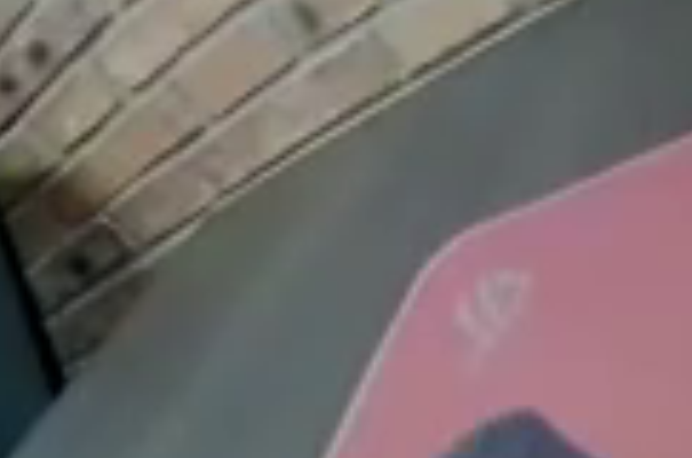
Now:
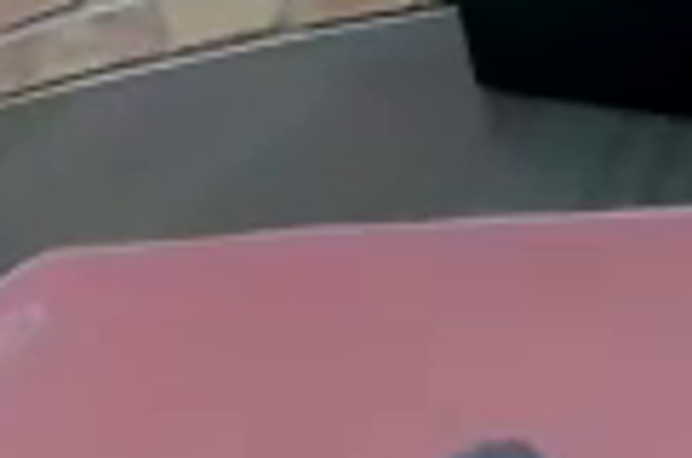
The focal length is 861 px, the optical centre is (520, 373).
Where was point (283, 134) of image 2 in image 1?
[639, 60]
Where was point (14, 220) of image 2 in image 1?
[364, 244]
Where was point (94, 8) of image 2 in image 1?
[310, 62]
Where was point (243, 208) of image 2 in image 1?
[675, 115]
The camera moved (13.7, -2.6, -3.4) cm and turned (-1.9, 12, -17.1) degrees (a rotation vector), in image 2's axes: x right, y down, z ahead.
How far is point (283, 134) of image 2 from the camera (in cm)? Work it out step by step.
Same point in image 1: (639, 60)
Lens distortion: too large to triangulate
Depth ≈ 42.1 cm
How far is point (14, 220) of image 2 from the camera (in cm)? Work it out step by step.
Same point in image 1: (364, 244)
Lens distortion: too large to triangulate
Depth ≈ 42.3 cm
